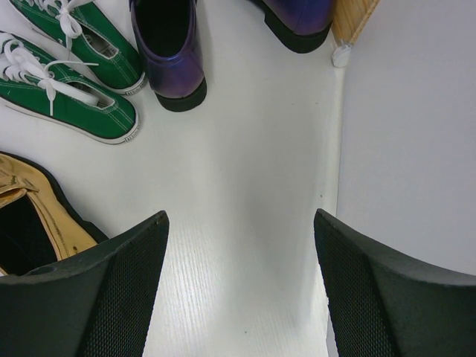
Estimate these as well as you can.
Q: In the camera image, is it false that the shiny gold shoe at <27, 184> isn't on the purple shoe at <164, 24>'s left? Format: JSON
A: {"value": "yes"}
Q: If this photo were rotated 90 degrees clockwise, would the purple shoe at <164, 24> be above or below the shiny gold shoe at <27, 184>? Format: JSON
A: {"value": "below"}
